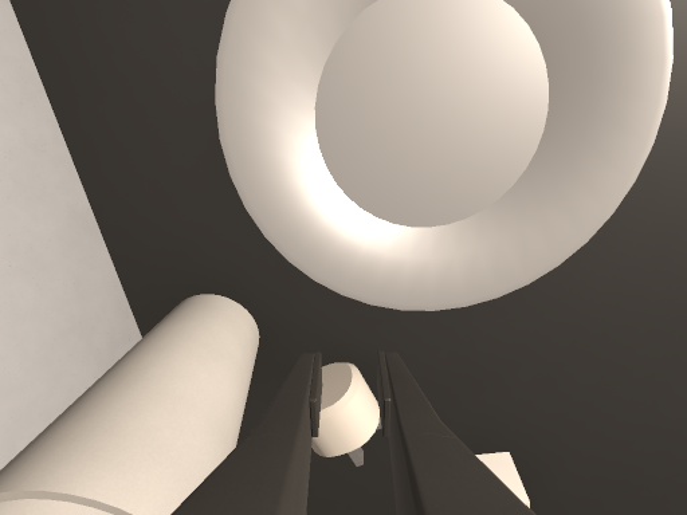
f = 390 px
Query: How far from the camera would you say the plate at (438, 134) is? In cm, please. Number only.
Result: 16.0
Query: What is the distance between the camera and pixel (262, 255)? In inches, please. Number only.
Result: 7.4
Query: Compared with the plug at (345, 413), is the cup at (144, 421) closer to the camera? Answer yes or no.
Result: Yes.
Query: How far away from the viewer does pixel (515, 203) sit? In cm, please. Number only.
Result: 16.8
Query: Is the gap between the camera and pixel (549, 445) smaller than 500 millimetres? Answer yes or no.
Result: Yes.
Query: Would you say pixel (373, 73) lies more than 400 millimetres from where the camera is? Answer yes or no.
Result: No.
